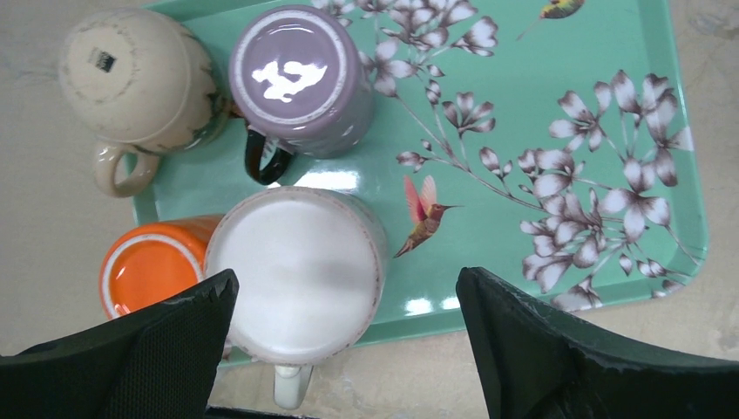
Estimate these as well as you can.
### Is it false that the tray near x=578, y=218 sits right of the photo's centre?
No

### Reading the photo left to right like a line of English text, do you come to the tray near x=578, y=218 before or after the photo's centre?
After

